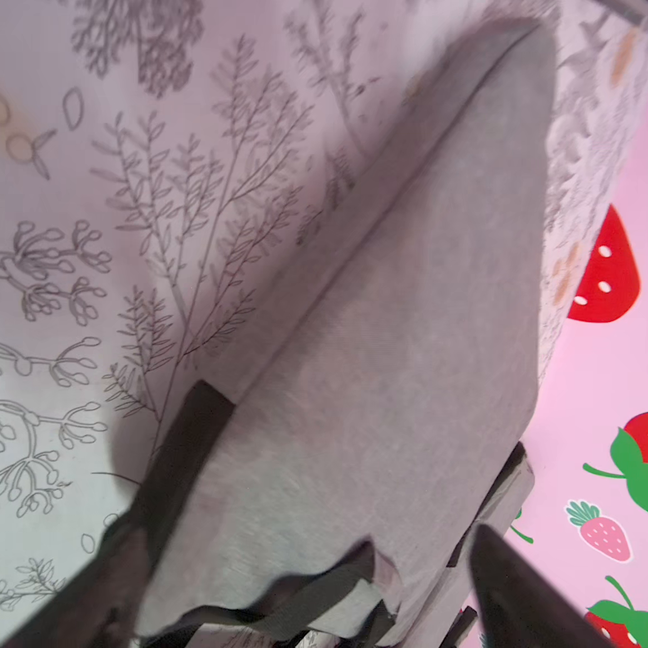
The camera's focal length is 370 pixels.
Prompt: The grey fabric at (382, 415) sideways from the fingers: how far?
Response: Right by 3.5 cm

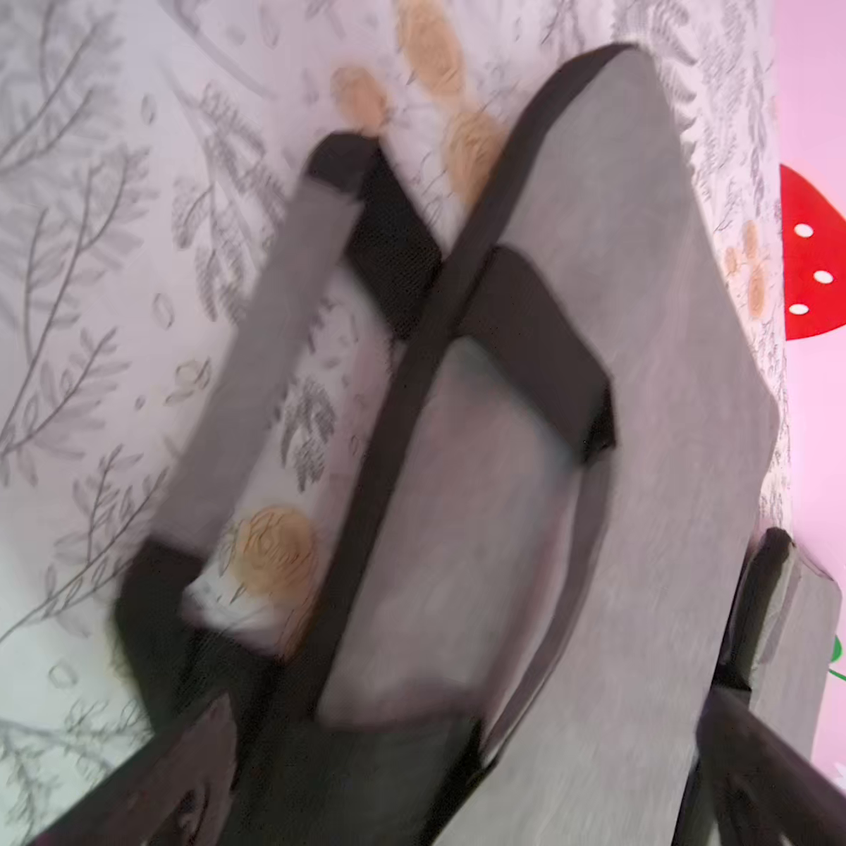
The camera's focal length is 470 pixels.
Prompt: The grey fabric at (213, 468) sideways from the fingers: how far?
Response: Left by 7.7 cm

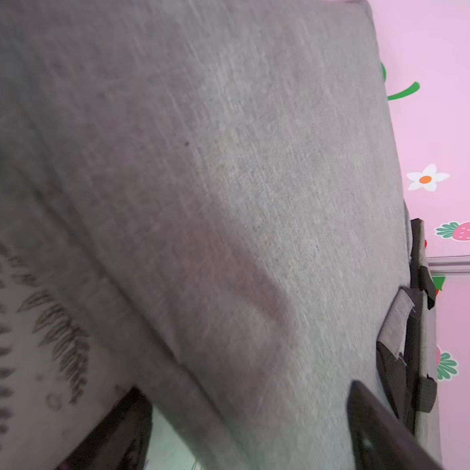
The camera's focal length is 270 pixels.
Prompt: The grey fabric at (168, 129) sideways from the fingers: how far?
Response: Left by 2.5 cm

